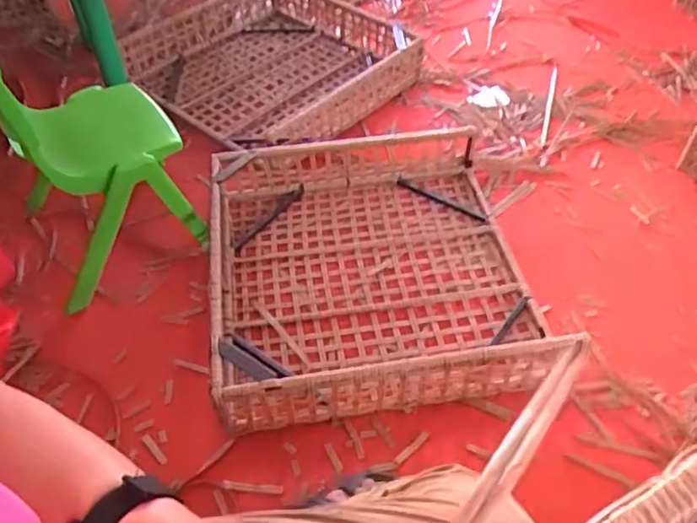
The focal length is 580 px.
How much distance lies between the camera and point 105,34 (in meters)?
1.40

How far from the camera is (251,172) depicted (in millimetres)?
1258

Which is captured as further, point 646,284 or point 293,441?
point 646,284

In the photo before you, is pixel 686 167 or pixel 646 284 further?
pixel 686 167

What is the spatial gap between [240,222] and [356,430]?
532 mm

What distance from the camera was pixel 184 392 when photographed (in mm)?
1001

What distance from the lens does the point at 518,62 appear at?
1.60 meters

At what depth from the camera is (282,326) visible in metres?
1.09

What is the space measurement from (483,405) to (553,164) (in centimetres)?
64.7

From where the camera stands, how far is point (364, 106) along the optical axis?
4.536ft

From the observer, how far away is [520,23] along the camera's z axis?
165.5 cm

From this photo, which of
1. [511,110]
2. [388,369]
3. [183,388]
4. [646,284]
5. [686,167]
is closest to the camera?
[388,369]

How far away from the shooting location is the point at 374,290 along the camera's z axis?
1.14m

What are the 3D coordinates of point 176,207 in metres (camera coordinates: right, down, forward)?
(-0.338, -0.106, 1.136)

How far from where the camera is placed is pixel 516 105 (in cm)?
149.5

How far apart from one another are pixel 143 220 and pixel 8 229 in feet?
1.37

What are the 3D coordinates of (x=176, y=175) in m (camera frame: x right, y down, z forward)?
(-0.386, -0.192, 1.296)

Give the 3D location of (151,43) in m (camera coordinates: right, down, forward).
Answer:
(-0.493, -0.546, 1.444)

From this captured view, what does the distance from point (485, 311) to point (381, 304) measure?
202 mm

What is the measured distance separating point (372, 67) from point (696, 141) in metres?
0.76

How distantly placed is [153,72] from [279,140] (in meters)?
0.44

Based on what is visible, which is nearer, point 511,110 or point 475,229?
point 475,229

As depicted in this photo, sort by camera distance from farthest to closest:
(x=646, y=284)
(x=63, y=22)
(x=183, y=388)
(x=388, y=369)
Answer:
(x=63, y=22)
(x=646, y=284)
(x=183, y=388)
(x=388, y=369)
